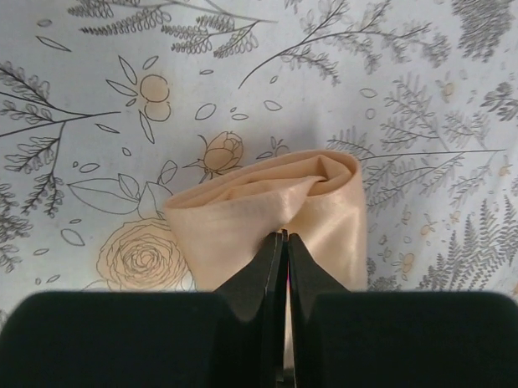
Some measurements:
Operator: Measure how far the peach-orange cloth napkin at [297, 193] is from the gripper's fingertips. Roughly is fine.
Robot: Looks like 2 centimeters.
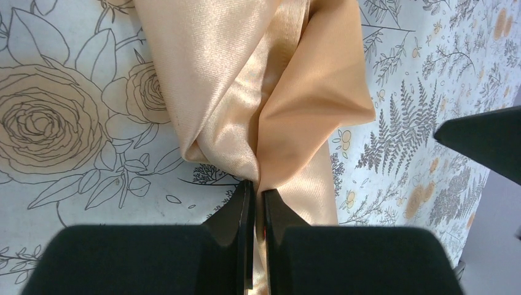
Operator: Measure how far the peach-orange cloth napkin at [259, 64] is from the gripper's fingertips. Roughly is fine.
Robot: Looks like 6 centimeters.
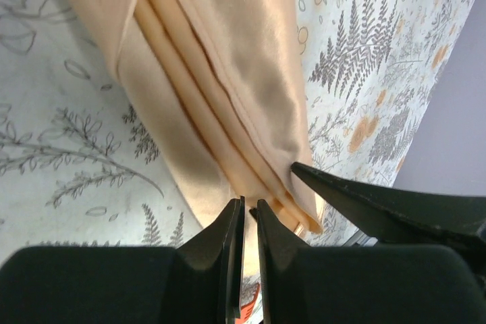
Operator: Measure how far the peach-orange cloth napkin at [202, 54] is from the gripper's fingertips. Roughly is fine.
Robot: Looks like 7 centimeters.
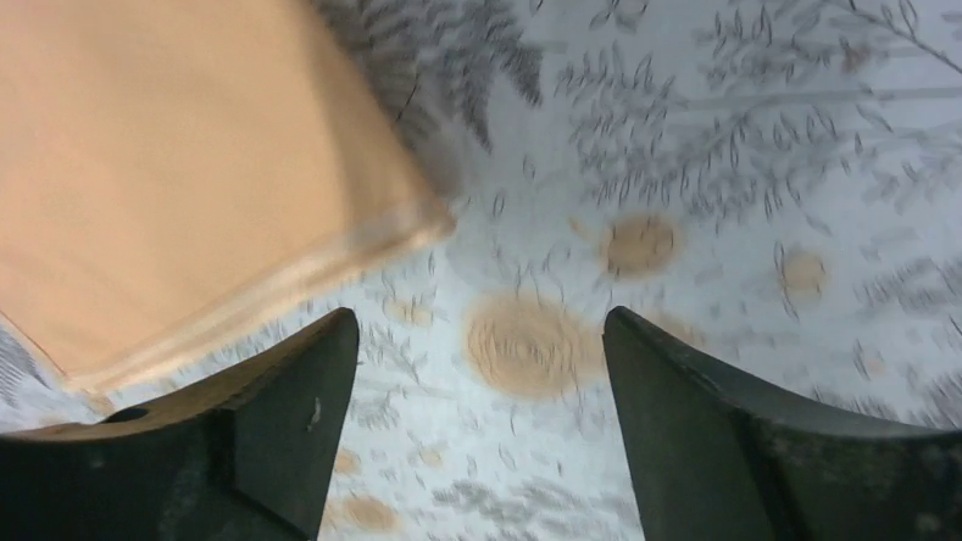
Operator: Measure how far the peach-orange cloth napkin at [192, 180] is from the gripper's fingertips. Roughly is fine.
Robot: Looks like 12 centimeters.
